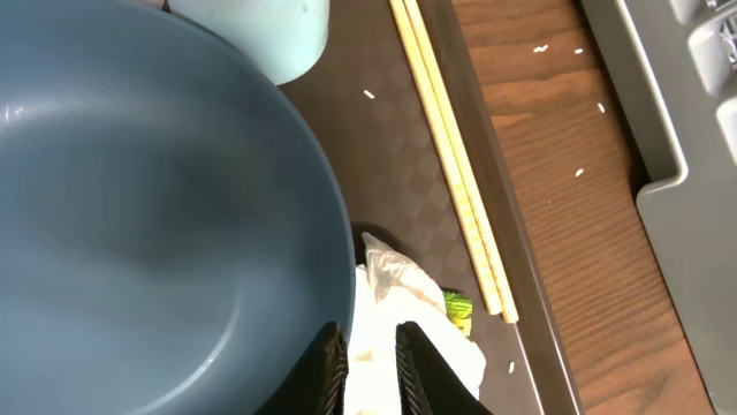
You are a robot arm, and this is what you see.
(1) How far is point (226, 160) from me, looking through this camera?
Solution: around 17 cm
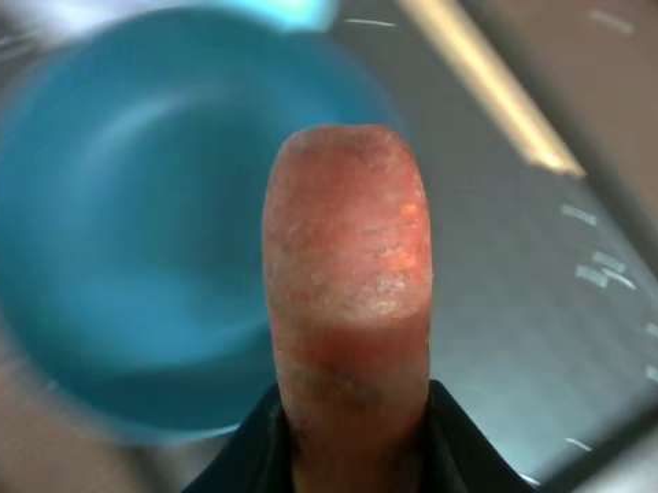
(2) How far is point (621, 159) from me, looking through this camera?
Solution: around 25 cm
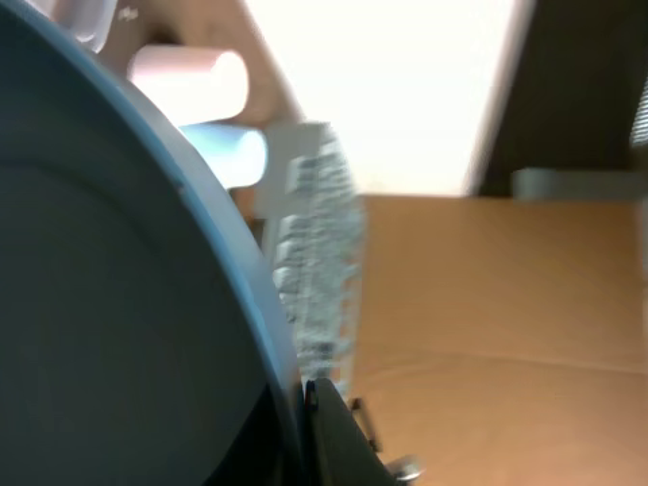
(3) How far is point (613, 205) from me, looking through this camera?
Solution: around 112 cm
